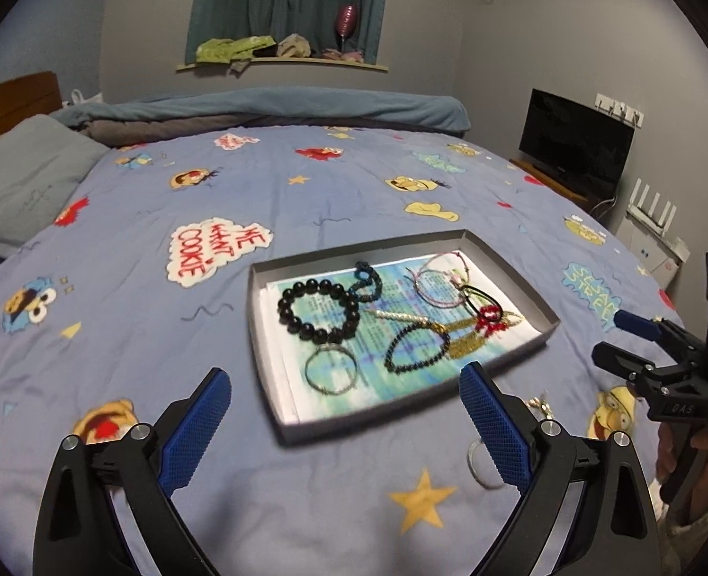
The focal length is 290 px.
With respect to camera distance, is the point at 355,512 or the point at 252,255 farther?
the point at 252,255

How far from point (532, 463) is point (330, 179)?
1.944ft

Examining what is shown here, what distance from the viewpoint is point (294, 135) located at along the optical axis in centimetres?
85.6

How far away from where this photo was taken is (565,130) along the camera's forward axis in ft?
3.68

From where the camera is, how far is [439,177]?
67.4cm

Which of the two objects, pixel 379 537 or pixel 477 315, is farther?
pixel 477 315

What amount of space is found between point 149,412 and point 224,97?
1.10 metres

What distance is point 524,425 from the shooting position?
0.226 feet

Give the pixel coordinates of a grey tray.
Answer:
[264,354]

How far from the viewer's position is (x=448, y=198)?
56.0 centimetres

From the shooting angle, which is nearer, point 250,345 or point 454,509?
point 454,509

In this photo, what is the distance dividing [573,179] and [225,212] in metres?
1.66

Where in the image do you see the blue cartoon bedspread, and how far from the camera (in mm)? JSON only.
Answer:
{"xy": [156, 330], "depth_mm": 247}

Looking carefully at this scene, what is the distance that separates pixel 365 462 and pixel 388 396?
0.200 feet

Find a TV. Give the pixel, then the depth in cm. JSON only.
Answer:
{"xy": [576, 141], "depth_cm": 107.9}

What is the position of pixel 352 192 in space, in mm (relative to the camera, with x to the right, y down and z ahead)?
(-3, -179, 530)

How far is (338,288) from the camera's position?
31.2 centimetres

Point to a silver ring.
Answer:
(482,466)

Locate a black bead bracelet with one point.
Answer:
[317,312]

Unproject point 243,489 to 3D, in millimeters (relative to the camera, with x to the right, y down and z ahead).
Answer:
(-74, 136, 152)

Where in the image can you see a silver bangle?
(330, 369)

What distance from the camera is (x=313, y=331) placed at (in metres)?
0.27

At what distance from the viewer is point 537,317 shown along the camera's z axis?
288mm
